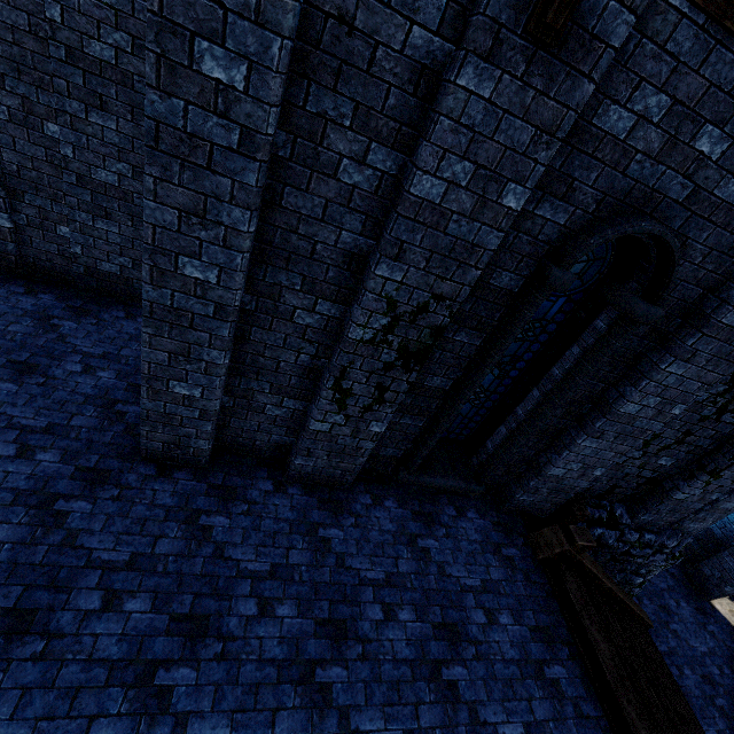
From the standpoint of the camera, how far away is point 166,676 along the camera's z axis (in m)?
3.37

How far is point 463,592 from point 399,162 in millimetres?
5312

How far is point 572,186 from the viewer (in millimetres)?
3301

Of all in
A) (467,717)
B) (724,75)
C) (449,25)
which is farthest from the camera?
(467,717)

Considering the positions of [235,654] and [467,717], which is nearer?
[235,654]

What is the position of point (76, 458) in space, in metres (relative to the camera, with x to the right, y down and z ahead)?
(-3.56, 1.12, 4.49)

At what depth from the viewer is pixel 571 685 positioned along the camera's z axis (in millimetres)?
4652

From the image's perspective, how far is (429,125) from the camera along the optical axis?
9.08 ft

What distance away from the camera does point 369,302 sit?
3.56 metres

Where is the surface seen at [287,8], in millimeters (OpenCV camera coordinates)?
(-484, -2174, 2227)

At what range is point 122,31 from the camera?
15.0 feet

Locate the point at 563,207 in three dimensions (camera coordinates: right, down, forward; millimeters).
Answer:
(1829, -1487, 3412)

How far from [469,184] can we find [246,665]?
4.91 meters

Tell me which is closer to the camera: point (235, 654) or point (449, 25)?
point (449, 25)

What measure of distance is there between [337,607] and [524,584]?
9.78 feet

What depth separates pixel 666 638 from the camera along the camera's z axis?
9391 mm

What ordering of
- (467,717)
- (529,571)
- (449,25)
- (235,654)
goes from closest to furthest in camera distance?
1. (449,25)
2. (235,654)
3. (467,717)
4. (529,571)

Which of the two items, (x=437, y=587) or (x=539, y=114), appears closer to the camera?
(x=539, y=114)

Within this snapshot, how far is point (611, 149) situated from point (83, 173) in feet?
22.5

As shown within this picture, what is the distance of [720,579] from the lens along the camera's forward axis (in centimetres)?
1054

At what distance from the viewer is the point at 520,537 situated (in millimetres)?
6148

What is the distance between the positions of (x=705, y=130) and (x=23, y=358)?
8.25 meters

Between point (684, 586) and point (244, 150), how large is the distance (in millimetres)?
15629
